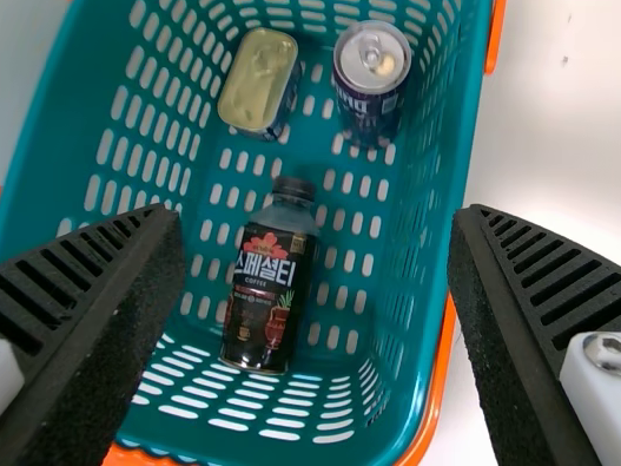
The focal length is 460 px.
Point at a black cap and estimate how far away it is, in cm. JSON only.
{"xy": [296, 188], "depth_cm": 40.8}
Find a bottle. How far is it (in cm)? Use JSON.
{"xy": [281, 235], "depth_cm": 38.6}
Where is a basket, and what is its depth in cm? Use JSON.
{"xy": [124, 132], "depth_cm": 34.9}
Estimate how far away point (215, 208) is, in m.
0.465
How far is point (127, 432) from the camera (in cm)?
26.1
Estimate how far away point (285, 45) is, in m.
0.448
